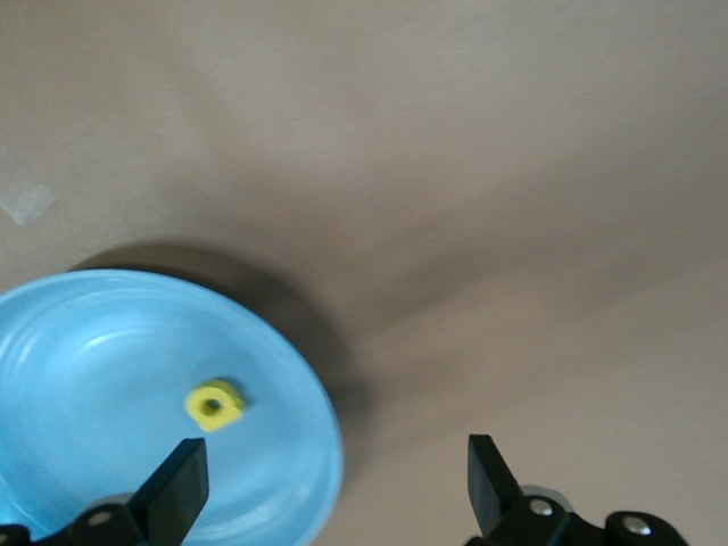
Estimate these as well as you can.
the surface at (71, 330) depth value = 8.5 inches.
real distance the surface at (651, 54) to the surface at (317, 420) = 8.9 inches.
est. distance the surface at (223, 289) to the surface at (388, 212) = 3.5 inches.
